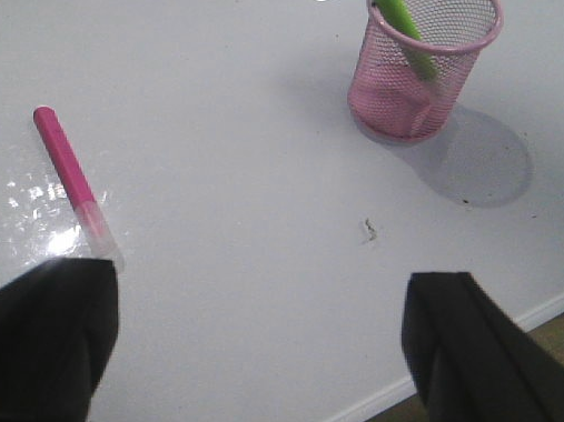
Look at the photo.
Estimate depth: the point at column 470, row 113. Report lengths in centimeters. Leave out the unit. 44.1
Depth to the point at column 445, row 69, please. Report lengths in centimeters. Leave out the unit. 35.0
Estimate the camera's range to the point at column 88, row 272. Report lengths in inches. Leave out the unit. 4.1
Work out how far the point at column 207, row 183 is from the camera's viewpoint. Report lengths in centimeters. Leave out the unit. 39.1
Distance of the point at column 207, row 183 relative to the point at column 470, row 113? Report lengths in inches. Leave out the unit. 8.6
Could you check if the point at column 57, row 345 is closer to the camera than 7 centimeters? no
